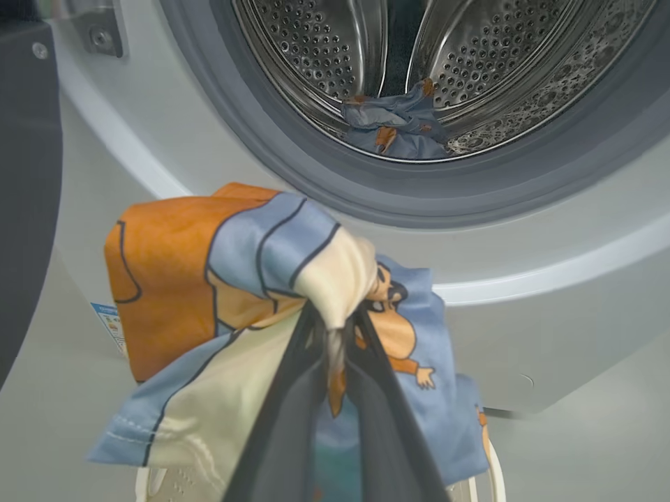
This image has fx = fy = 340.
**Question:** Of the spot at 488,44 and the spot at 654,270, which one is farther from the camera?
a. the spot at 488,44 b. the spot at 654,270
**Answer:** a

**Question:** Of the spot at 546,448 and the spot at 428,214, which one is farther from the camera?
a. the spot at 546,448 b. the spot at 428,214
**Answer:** a

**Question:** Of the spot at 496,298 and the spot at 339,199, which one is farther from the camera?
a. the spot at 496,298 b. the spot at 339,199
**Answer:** a

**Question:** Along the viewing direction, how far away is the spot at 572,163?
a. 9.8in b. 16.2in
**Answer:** a

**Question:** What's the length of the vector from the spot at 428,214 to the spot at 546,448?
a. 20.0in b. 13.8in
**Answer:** a

